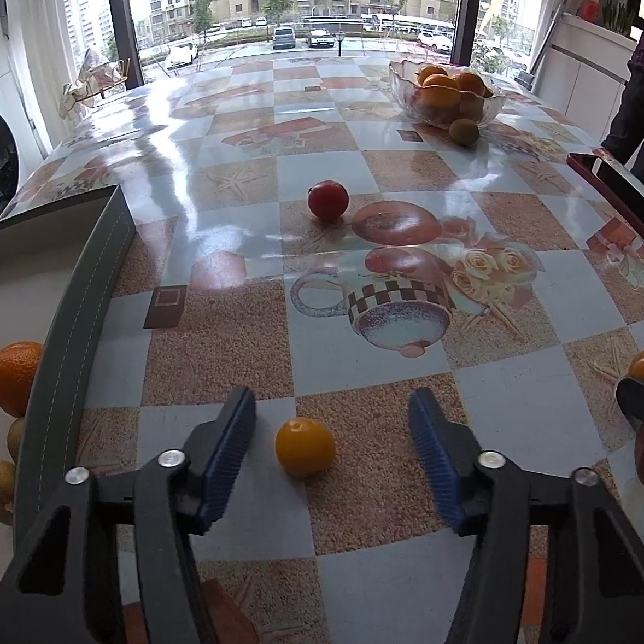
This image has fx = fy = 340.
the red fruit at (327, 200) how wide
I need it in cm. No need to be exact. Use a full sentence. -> The width across the red fruit at (327, 200) works out to 2 centimeters.
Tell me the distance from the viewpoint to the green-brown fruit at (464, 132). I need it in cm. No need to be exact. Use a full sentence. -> The distance between the lens and the green-brown fruit at (464, 132) is 26 centimeters.
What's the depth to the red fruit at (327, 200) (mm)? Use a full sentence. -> The red fruit at (327, 200) has a depth from the camera of 179 millimeters.
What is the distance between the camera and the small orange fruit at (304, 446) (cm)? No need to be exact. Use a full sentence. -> The depth of the small orange fruit at (304, 446) is 10 centimeters.
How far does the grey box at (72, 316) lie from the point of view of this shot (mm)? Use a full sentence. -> The distance between the lens and the grey box at (72, 316) is 115 millimeters.
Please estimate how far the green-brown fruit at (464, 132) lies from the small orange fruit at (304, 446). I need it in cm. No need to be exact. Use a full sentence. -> In the real scene, the green-brown fruit at (464, 132) and the small orange fruit at (304, 446) are separated by 28 centimeters, point to point.
